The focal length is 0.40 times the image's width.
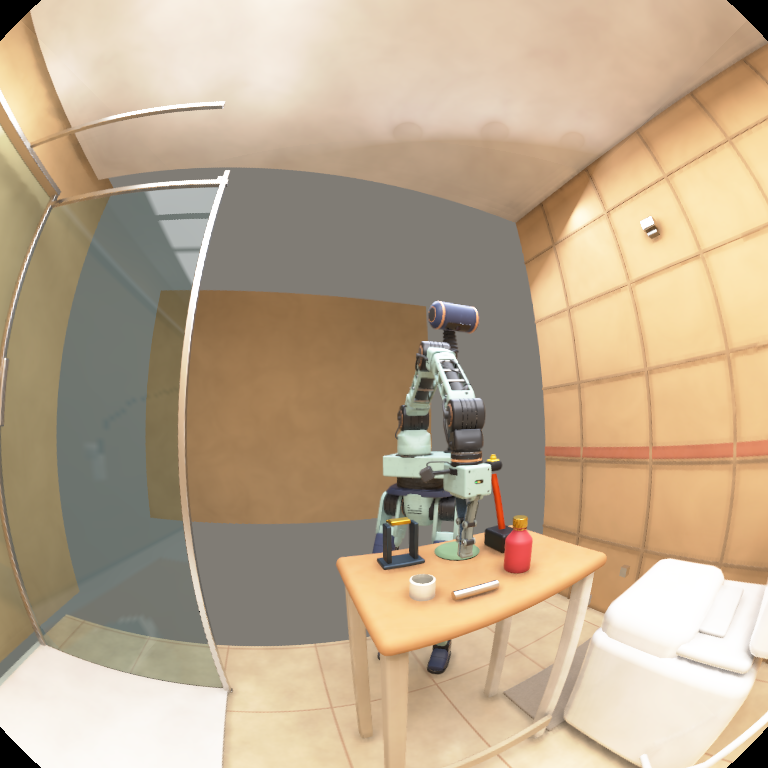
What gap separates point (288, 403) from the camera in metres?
3.474

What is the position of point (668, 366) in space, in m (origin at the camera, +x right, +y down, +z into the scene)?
(1.303, -0.080, 0.997)

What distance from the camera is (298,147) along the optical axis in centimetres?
131.0

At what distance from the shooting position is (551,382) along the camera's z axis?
175.2 centimetres

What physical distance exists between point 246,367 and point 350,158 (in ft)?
8.624

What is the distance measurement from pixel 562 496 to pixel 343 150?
237.9cm

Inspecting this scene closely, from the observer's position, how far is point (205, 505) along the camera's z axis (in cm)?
298.2

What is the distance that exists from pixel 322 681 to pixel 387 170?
2.659m

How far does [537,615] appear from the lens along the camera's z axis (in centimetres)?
127.0

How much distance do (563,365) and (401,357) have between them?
251.0cm

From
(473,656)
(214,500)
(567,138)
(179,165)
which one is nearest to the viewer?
(473,656)

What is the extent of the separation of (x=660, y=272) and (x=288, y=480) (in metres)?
3.753

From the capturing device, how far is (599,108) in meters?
0.838

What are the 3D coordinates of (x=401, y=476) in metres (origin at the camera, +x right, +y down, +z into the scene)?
(0.066, 0.348, 1.132)

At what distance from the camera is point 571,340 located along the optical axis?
159.4cm

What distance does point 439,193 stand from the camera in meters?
1.749

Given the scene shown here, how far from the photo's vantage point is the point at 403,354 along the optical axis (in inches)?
158.27

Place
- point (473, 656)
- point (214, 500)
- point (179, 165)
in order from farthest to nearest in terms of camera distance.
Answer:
point (214, 500) > point (179, 165) > point (473, 656)

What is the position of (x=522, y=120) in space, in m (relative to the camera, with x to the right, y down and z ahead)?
(0.710, -1.350, 1.069)

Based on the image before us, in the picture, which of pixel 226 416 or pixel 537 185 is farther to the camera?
pixel 226 416

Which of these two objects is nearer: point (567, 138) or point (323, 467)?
point (567, 138)

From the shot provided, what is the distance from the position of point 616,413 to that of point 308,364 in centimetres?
315.5

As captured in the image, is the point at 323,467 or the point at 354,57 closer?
the point at 354,57
